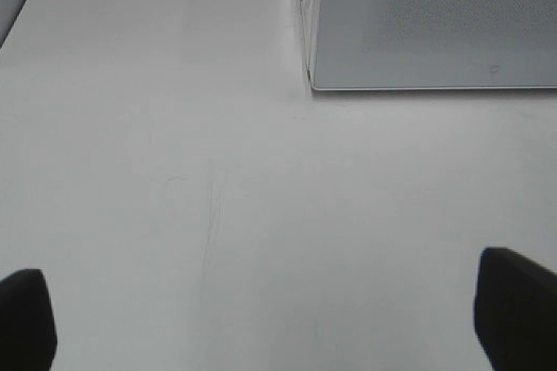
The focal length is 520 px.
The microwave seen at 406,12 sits 15.7 inches from the gripper's fingertips.
